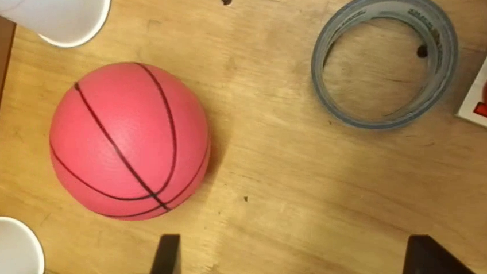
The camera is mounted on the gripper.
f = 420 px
Question: How wide is the ball where the fingers would close on it?
Answer: 0.111 m

Question: i need the depth for the ball
Answer: 0.268 m

